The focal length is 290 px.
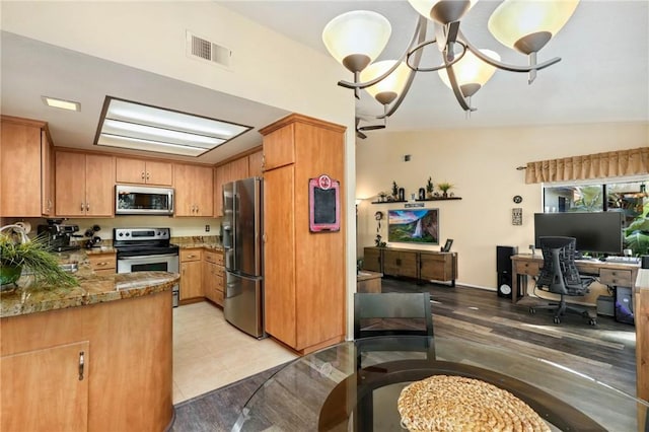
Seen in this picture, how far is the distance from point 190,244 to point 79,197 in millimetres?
1606

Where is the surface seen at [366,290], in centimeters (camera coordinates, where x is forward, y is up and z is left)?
(372, -96, -54)

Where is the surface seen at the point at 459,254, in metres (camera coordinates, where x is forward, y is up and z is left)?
(5.82, -0.76, -2.72)

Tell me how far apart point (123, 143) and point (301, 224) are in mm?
2682

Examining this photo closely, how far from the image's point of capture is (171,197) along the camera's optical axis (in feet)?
14.8

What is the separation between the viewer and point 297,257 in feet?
8.90

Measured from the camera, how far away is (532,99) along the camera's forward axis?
3508 millimetres

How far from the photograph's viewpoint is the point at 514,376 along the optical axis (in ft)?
5.08

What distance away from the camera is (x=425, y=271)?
592cm

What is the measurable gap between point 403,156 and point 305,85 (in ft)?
14.7

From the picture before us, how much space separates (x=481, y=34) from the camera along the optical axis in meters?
2.32

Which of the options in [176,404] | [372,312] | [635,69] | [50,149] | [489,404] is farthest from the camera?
[50,149]

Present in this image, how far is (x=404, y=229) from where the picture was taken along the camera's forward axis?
6695 mm

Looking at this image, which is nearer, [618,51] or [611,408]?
[611,408]

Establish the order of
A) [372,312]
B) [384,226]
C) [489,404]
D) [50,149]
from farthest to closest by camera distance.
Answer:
[384,226] > [50,149] > [372,312] > [489,404]

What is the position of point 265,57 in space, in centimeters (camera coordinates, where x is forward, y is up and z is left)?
(239, 131, 49)

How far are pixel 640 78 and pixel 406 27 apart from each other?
2.42 meters

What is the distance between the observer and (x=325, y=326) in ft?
9.54

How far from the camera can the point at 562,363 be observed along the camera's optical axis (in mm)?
2627

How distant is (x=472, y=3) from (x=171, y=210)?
454 centimetres

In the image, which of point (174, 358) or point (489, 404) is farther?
point (174, 358)

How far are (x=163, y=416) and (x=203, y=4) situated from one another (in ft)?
8.97

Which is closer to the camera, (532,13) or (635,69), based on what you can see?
(532,13)
